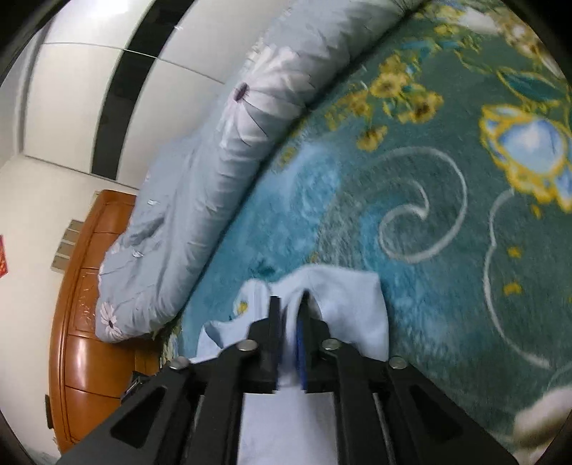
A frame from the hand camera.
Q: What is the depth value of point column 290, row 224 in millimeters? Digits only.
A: 233
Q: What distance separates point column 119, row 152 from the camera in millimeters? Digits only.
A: 1214
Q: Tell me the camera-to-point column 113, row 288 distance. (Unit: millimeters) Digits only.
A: 646
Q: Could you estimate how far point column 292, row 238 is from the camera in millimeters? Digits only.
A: 225
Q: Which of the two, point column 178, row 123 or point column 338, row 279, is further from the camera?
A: point column 178, row 123
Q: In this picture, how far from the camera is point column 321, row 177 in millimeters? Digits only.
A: 208
